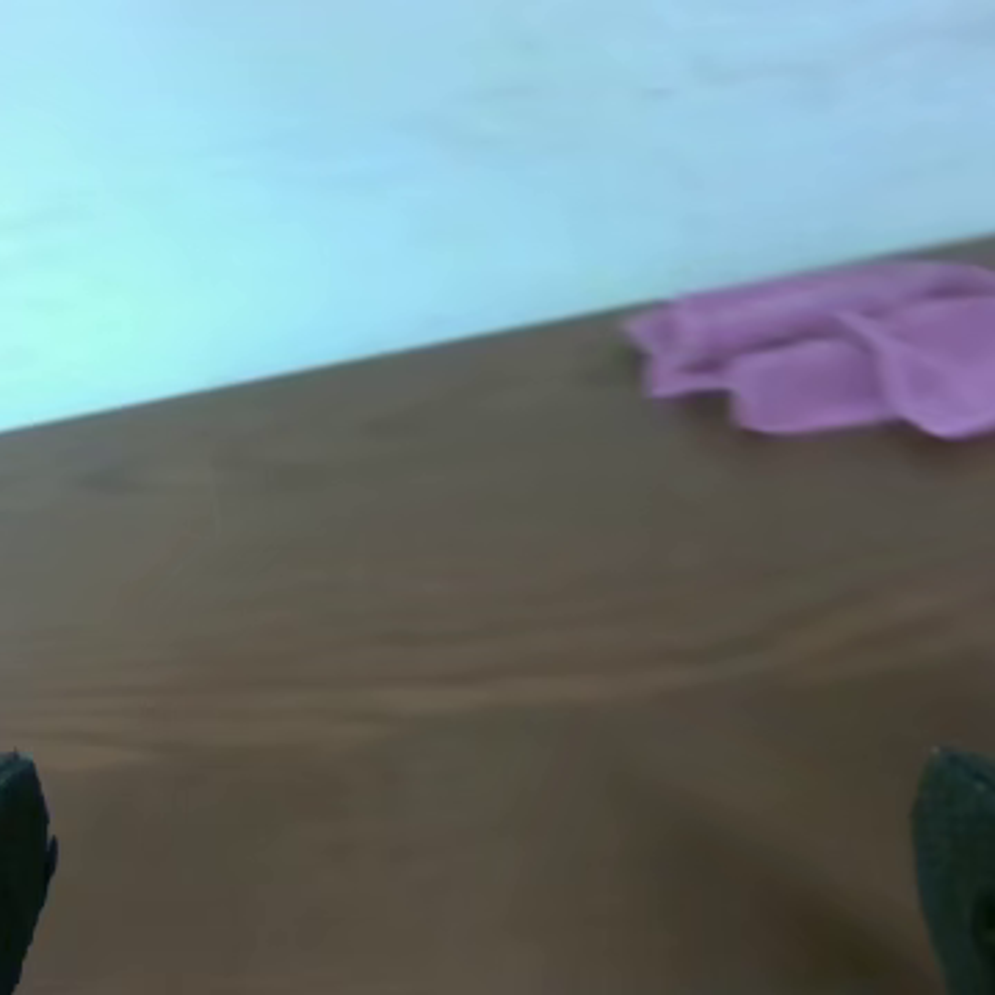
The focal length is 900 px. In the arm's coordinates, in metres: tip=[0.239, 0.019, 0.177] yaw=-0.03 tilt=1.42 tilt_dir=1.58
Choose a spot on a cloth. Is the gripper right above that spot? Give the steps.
Cloth: at (932, 344)
Going straight down, the gripper lands: below the image
Gap right in the image ~ 0.185 m
Gap up in the image ~ 0.328 m
Image right, in the arm's axes = (cos(yaw), sin(yaw)) = (cos(-0.03), sin(-0.03)) = (1.000, -0.030)
Image up, in the arm's axes = (-sin(yaw), cos(yaw)) = (0.030, 1.000)
Move = gap right * image right + gap up * image up = 0.185 * (1.000, -0.030) + 0.328 * (0.030, 1.000) = (0.195, 0.322) m
Goal = tip + move = (0.239, 0.019) + (0.195, 0.322) = (0.434, 0.341) m
Distance to move = sqrt(0.195**2 + 0.322**2) = 0.376 m
Lined up (within 0.02 m)? 0.376 >= 0.02, so no
